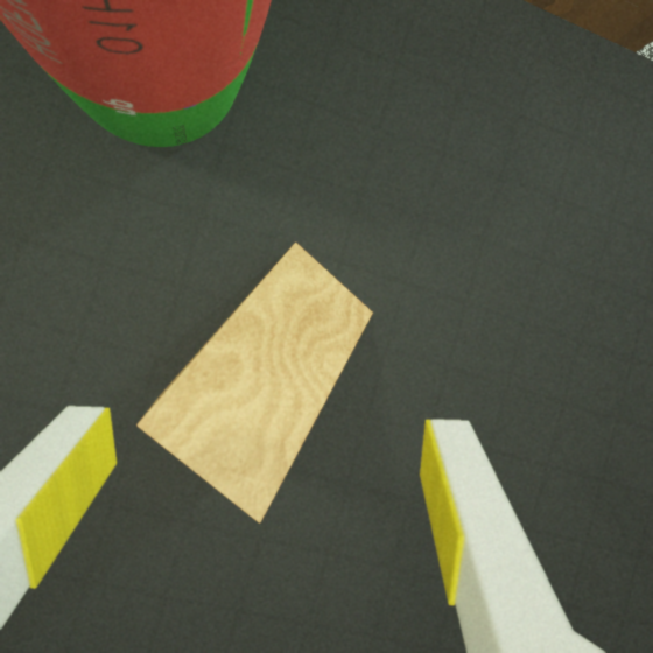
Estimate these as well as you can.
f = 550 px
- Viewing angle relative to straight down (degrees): 12
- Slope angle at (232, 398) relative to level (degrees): 40
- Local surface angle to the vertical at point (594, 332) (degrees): 90
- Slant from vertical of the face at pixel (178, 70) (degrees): 3
